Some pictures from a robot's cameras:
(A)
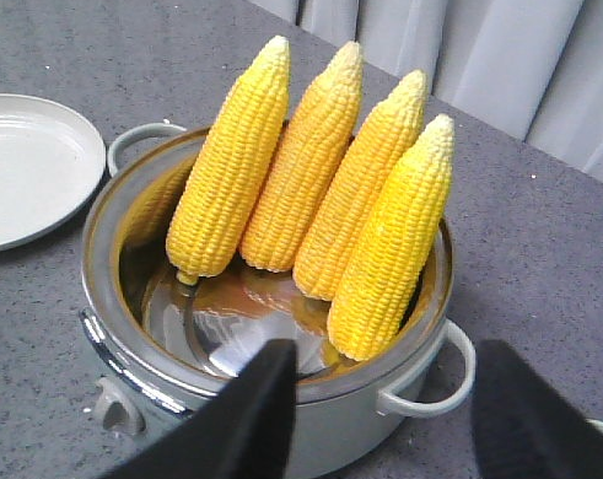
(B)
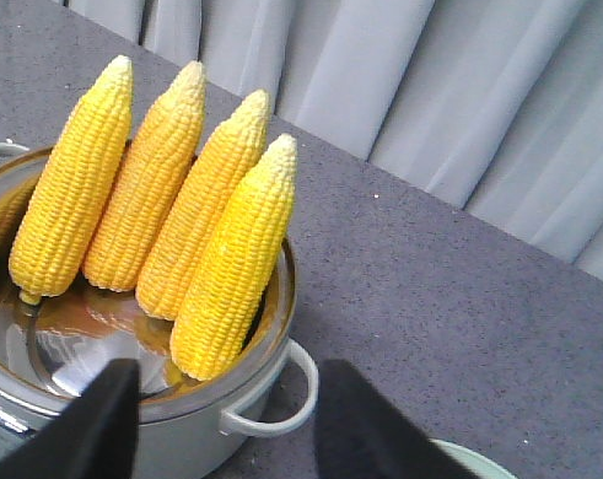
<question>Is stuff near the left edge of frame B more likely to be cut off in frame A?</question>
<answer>no</answer>
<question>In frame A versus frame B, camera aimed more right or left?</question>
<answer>left</answer>
